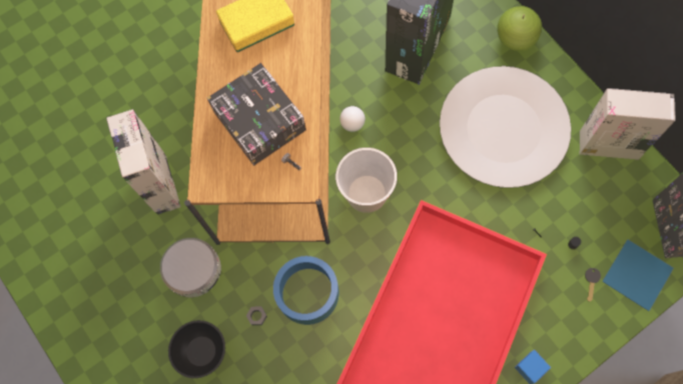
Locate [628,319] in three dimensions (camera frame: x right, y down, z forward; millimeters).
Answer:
(427, 190, 1155)

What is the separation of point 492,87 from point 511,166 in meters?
0.14

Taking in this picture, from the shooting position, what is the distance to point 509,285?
1175mm

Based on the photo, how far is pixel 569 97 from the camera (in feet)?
4.16

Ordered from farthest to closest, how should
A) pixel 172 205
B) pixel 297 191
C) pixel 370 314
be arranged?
pixel 172 205
pixel 370 314
pixel 297 191

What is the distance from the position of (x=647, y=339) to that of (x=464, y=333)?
90.2cm

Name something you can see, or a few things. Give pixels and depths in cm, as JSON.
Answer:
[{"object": "box", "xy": [422, 5], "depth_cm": 109.3}, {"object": "tray", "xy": [441, 322], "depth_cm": 116.2}, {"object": "can", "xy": [190, 267], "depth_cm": 117.1}, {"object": "tile", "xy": [638, 275], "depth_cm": 117.2}]

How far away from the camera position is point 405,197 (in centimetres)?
122.7

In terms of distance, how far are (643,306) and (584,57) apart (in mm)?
539

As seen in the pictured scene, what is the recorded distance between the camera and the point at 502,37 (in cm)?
126.4

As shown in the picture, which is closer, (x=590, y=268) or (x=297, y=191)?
(x=297, y=191)

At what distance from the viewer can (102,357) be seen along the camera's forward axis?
3.842ft

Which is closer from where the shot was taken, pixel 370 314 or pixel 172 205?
pixel 370 314

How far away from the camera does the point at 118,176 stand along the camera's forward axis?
125.7 cm

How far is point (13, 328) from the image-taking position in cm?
192.8

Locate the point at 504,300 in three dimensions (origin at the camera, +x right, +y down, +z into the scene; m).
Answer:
(0.244, 0.163, 1.168)

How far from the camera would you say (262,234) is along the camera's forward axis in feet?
3.96

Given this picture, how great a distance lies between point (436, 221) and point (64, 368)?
1.936ft
